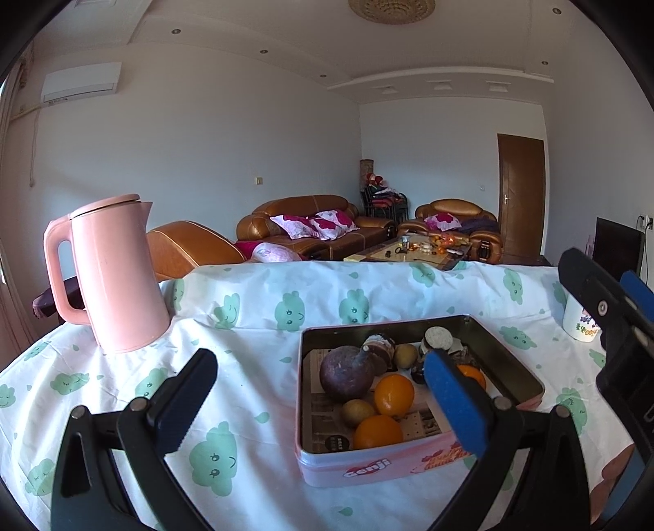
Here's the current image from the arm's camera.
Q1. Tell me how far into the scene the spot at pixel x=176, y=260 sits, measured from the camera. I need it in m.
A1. 1.15

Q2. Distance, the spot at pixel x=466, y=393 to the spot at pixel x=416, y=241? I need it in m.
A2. 2.33

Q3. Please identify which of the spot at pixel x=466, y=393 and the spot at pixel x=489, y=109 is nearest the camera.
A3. spot at pixel x=466, y=393

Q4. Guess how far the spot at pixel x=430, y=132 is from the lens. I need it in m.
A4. 3.59

